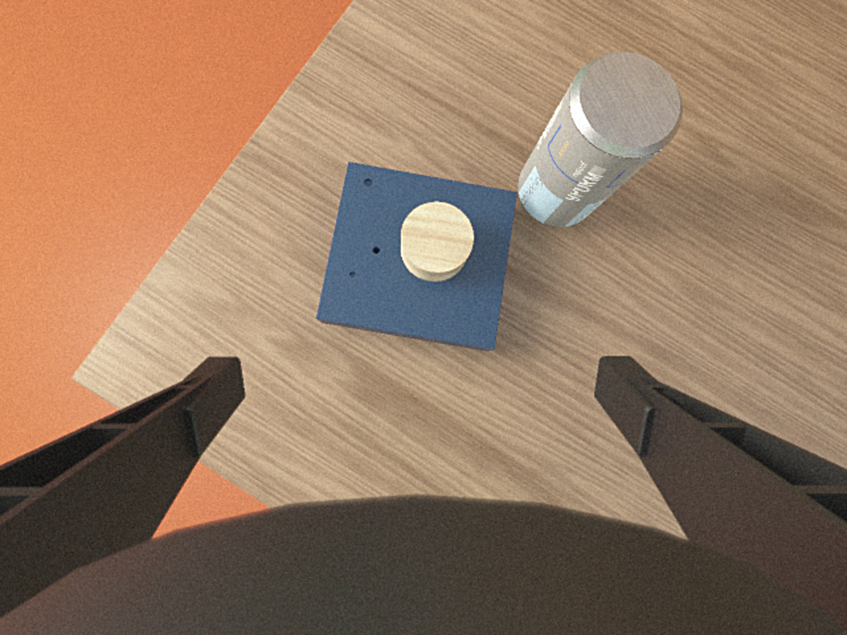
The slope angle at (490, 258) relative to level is 0 deg.
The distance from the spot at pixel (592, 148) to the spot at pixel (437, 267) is 0.12 m.
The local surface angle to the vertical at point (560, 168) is 0 deg.
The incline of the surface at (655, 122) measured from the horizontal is 0 deg.
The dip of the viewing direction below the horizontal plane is 81 deg.
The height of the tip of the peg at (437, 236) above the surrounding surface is 0.03 m.
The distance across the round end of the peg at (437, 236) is 0.05 m.
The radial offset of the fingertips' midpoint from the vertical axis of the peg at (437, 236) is 0.10 m.
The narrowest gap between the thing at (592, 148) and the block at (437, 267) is 0.01 m.
